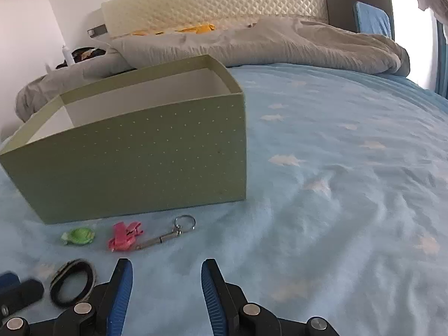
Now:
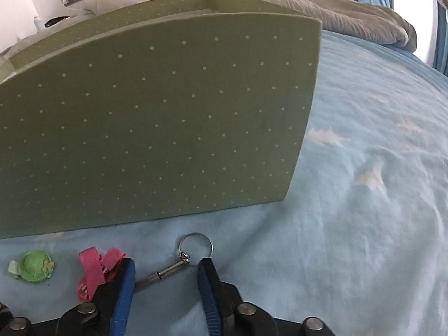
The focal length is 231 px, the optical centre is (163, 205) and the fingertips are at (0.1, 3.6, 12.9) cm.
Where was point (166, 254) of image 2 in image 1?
[167, 227]
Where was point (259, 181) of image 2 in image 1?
[225, 185]
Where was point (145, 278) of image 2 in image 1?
[151, 240]
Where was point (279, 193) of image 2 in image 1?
[240, 194]
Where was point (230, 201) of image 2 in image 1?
[208, 198]
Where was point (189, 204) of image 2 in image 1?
[183, 200]
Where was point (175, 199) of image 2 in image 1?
[174, 196]
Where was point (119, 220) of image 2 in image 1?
[138, 211]
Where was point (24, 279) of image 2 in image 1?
[73, 243]
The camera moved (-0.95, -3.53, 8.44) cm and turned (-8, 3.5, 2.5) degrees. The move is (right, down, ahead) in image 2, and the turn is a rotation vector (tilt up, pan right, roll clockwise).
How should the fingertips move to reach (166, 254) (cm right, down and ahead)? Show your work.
Same point in image 1: (167, 227)
Lens distortion: small
Without the rotation = (167, 227) rotated by (8, -3.5, -2.5) degrees = (153, 195)
Parallax in y = 195 - 254 = -59 px
Pixels from centre = 195 - 205 = -10 px
Depth = (focal length · move down - pixels from centre · move ahead) / parallax = (231 · (-3.53) - (-10) · 8.44) / (-59) = (-815.43 - (-84.4)) / (-59) = -731.03 / (-59) = 12.4 cm
Right of the camera = (x - centre x) · depth / focal length = (166 - 163) · 12.4 / 231 = 0.2 cm
Down from the camera = (y - centre y) · depth / focal length = (254 - 205) · 12.4 / 231 = 2.6 cm
Offset = (right, down, depth) - fingertips = (0.2, 2.6, 12.4) - (0.1, 3.6, 12.9) = (0.1, -1.0, -0.5) cm
Between the fingers? maybe
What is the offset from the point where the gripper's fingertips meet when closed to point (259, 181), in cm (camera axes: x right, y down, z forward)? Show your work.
Same point in image 1: (225, 185)
Lens distortion: too large to triangulate
Estimated depth ≈ 11.3 cm
Right of the camera ≈ 5.1 cm
Down from the camera ≈ -1.3 cm
Offset = (right, down, depth) - fingertips = (5.1, -1.3, 11.3) - (0.1, 3.6, 12.9) = (5.0, -4.9, -1.6) cm
Between the fingers? no
